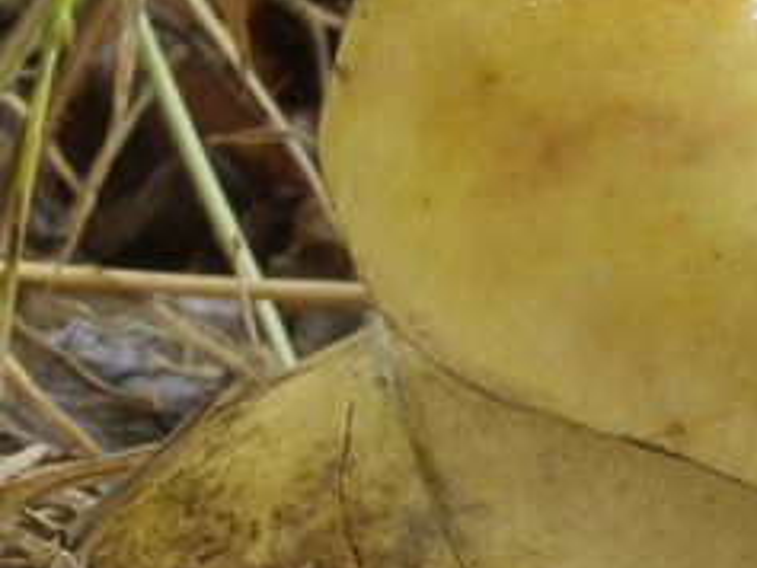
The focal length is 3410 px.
From the camera, how far is the bolete mushroom at x=739, y=333?
=> 22.9 cm.
Please estimate how far the small stick at x=193, y=285 lies from the bolete mushroom at x=739, y=333.
=> 12.0 cm.
Please report the distance between the lens and the small stick at x=193, y=285.
=> 33.5 cm.
